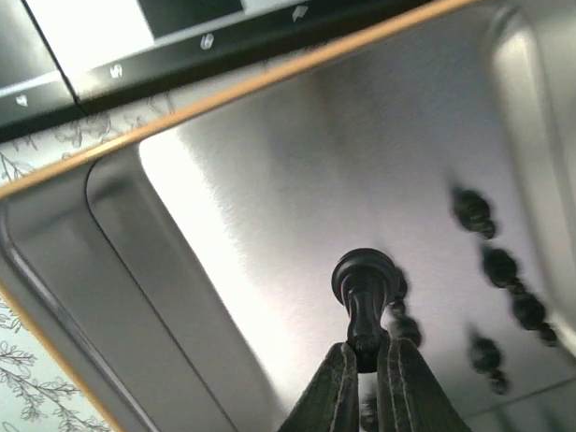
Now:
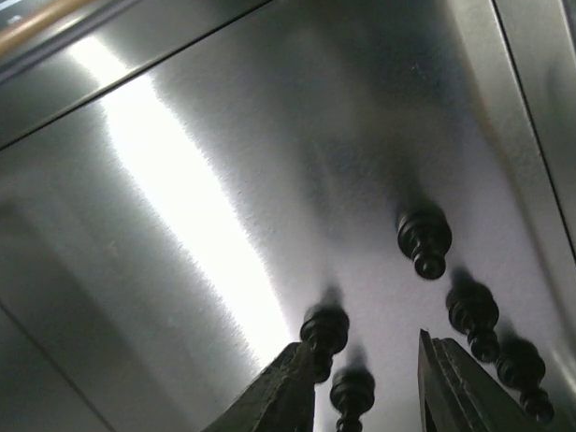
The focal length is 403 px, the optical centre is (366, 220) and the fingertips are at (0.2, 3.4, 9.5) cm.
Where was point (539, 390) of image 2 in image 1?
[545, 323]
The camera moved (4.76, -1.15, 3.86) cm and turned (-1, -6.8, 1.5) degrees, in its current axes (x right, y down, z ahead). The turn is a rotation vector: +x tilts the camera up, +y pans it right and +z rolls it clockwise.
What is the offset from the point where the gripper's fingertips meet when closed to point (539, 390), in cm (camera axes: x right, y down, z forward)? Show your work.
Match in image 1: (545, 323)
Lens distortion: small
Corrected for the turn = (545, 323) rotated by (1, 6.8, -1.5) degrees = (608, 316)
Shift in y = 316 − 390 = -74 px
Pixels from centre = 316 − 220 = 96 px
Depth = (focal length × move down − pixels from centre × move ahead) ÷ shift = (403 × (-1.15) − 96 × 3.86) ÷ (-74) = (-463.45 − 370.56) ÷ (-74) = -834.01 ÷ (-74) = 11.3 cm
Right of the camera = (x − centre x) × depth ÷ focal length = (539 − 366) × 11.3 ÷ 403 = 4.9 cm
Down from the camera = (y − centre y) × depth ÷ focal length = (390 − 220) × 11.3 ÷ 403 = 4.8 cm
Offset = (right, down, depth) − fingertips = (4.9, 4.8, 11.3) − (0.2, 3.4, 9.5) = (4.7, 1.4, 1.8) cm
Between the fingers? no
